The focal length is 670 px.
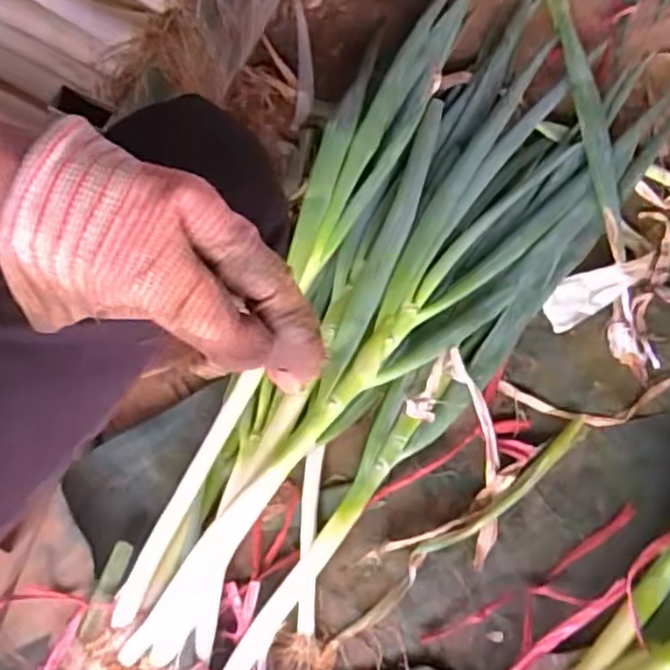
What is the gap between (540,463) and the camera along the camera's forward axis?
67.3 centimetres

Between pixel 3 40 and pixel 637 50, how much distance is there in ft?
2.282

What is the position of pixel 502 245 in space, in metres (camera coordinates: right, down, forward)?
(0.178, -0.094, 0.708)

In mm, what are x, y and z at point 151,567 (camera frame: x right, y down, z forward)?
(-170, 218, 620)

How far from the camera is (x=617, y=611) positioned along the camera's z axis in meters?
0.605

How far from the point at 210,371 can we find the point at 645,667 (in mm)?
495

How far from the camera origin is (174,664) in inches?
22.57

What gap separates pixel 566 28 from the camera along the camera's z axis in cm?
80.8

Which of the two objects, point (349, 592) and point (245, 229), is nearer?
point (245, 229)

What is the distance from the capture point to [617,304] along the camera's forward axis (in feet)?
2.356

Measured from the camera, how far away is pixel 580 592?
0.642 meters

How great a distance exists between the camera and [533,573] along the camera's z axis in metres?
0.646

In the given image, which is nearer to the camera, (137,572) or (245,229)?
(245,229)

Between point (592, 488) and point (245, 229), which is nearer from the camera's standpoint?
point (245, 229)

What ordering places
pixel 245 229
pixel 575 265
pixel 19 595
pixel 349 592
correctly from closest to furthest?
pixel 245 229, pixel 19 595, pixel 349 592, pixel 575 265

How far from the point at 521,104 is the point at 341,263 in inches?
11.68

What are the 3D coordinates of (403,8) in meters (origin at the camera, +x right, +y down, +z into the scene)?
(0.083, -0.384, 0.804)

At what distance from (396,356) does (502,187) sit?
0.769ft

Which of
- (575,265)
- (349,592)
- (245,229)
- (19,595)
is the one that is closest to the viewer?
(245,229)

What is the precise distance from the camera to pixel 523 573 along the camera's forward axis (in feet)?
2.123

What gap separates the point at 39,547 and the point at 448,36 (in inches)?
27.25

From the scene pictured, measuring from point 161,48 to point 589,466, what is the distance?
549 mm

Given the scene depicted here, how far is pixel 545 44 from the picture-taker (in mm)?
794
